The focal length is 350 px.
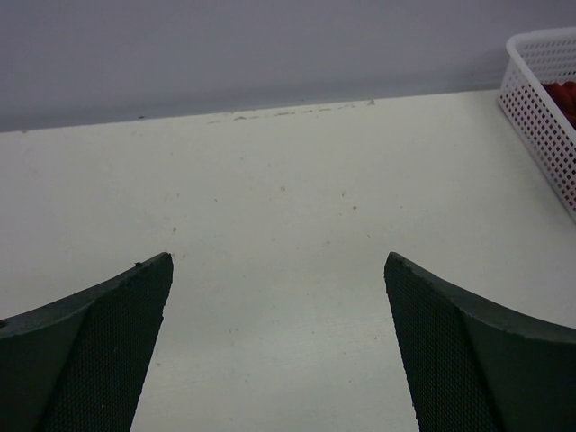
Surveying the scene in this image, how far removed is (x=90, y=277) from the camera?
17.31 inches

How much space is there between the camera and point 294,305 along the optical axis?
0.443 metres

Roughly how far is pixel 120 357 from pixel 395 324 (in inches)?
3.84

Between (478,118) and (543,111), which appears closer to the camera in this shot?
(543,111)

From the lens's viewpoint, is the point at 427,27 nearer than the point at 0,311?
No

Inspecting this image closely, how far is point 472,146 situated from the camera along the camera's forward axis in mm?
583

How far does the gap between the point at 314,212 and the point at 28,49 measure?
1.401 ft

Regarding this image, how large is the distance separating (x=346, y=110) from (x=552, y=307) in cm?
42.0

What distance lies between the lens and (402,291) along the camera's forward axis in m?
0.129

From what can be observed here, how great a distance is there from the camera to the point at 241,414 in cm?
38.4

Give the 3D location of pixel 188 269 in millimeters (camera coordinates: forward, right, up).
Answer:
(454, -136, -66)

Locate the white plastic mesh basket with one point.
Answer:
(540, 108)

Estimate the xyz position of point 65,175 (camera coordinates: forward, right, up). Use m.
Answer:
(0.504, -0.332, 0.064)

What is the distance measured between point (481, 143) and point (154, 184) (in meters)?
0.531

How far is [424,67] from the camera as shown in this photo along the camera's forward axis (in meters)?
0.606

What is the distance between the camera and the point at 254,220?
19.40 inches

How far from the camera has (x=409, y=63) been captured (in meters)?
0.592

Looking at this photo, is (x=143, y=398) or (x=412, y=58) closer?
(x=143, y=398)
